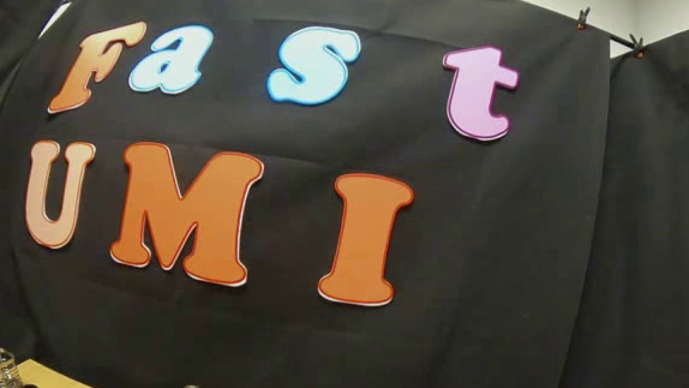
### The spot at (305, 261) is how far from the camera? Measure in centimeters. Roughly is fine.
Approximately 76 cm.

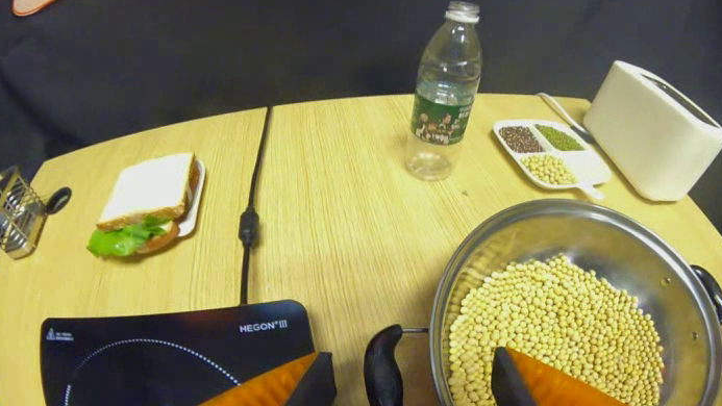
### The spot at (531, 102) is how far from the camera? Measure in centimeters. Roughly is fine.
Approximately 54 cm.

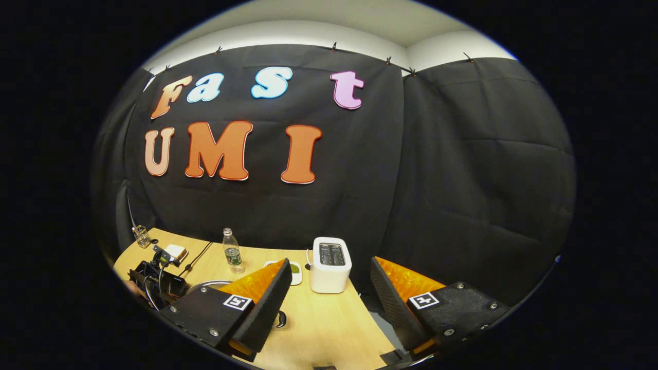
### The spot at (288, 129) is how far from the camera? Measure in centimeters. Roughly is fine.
Approximately 64 cm.

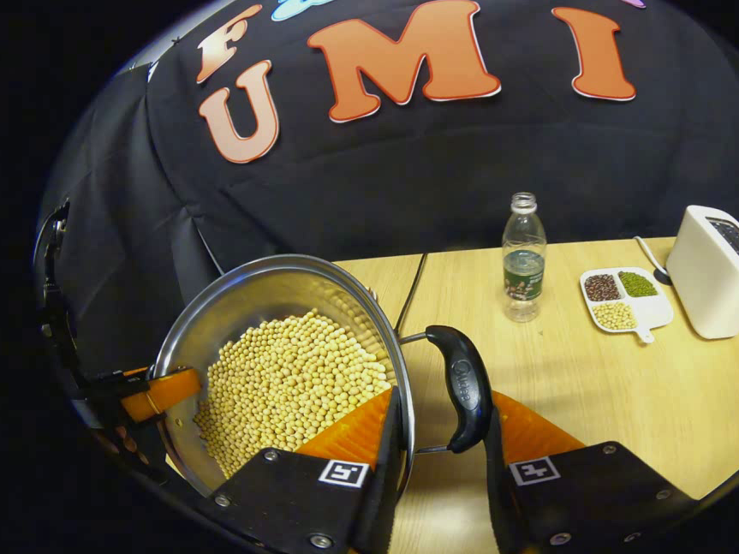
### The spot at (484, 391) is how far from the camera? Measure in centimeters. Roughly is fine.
Approximately 11 cm.

